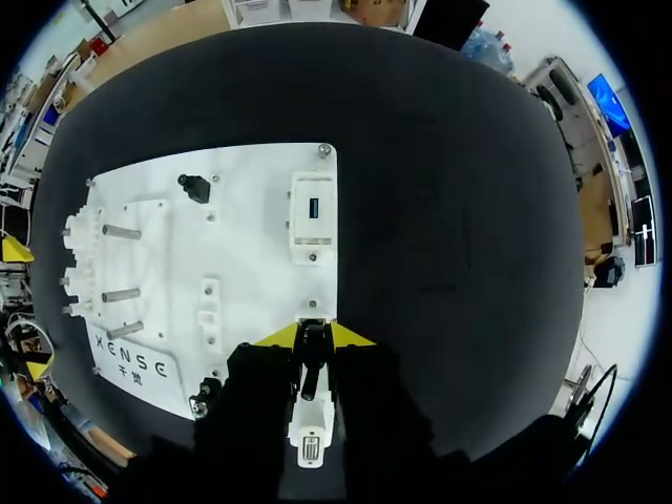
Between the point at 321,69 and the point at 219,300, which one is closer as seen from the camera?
the point at 219,300

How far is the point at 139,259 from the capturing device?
0.469ft

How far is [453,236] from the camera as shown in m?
0.163

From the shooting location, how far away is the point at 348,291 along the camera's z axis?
0.157 meters

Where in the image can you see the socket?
(311, 437)

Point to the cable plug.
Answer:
(309, 369)

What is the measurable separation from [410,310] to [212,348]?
156mm

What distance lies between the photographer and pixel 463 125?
172 mm

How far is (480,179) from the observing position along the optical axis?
168 millimetres

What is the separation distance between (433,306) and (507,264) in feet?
0.322

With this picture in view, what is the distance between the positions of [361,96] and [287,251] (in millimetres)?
156

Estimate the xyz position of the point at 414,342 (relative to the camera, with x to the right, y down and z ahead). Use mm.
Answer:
(72, 77, 155)

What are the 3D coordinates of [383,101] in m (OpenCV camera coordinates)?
(0.055, -0.135, 0.170)

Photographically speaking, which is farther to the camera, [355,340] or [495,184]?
[495,184]

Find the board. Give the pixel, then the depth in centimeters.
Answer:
[251, 209], 15.3 centimeters

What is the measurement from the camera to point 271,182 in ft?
0.507

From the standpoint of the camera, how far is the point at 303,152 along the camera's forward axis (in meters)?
0.157

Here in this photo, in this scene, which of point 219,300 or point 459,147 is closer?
point 219,300

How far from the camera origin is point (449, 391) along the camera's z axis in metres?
0.152

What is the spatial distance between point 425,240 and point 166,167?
0.232 metres
